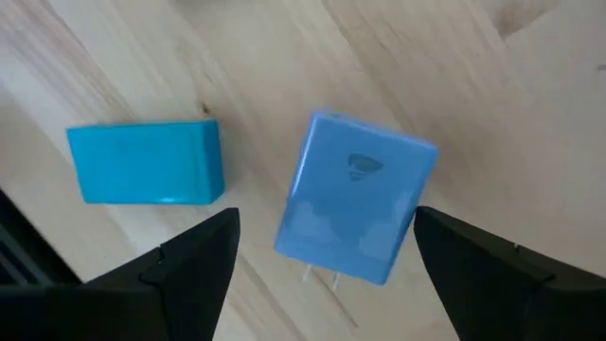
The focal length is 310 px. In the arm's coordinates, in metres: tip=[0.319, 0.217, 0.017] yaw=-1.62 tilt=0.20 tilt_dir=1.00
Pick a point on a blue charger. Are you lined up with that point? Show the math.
Blue charger: at (356, 208)
Going straight down, the gripper lands at: (331, 220)
Error right in the image ≈ 0.009 m
Error up in the image ≈ 0.006 m
Image right, in the arm's axes = (cos(yaw), sin(yaw)) = (cos(-1.62), sin(-1.62)) = (-0.049, -0.999)
Image up, in the arm's axes = (-sin(yaw), cos(yaw)) = (0.999, -0.049)
Move = error right · image right + error up · image up = 0.009 · (-0.049, -0.999) + 0.006 · (0.999, -0.049) = (0.006, -0.009) m
Target = tip + move = (0.319, 0.217) + (0.006, -0.009) = (0.325, 0.208) m
Length of the move = √(0.006² + (-0.009)²) = 0.011 m
Lined up (within 0.02 m)? 0.011 < 0.02, so yes
